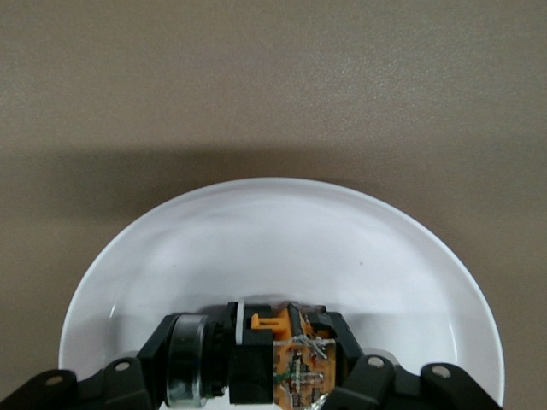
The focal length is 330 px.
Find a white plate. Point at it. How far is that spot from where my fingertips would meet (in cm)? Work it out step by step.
Where the fingertips would meet: at (253, 326), depth ≈ 16.4 cm
White plate: at (267, 239), depth ≈ 14.1 cm
Forward = object depth − fingertip depth = 14.1 − 16.4 = -2.3 cm
Right of the fingertips ≈ 0.7 cm
Down from the fingertips ≈ -4.6 cm
Total distance = √(forward² + right² + down²) = √((-2.3)² + 0.7² + (-4.6)²) = 5.2 cm
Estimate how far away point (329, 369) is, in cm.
12.4
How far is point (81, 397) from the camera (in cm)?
10.3
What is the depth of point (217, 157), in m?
0.138
